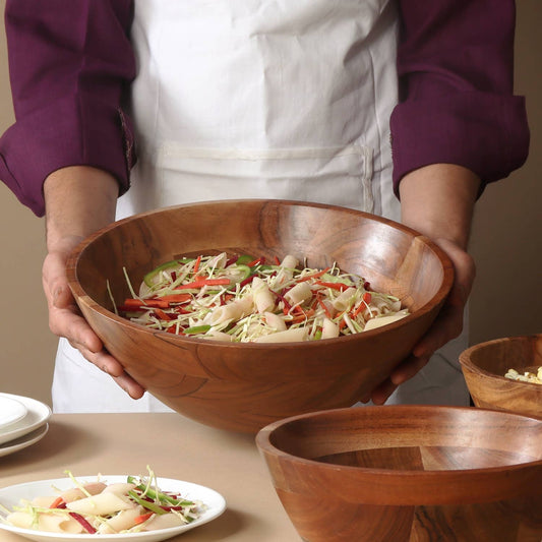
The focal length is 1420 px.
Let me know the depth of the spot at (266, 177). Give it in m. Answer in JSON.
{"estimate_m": 1.68}

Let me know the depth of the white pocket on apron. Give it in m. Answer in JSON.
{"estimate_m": 1.68}

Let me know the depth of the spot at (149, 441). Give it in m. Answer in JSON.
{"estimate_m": 1.30}

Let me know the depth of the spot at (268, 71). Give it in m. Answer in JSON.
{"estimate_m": 1.66}

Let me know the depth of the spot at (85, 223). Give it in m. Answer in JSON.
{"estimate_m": 1.51}

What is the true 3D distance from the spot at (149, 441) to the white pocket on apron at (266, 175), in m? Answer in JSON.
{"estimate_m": 0.48}

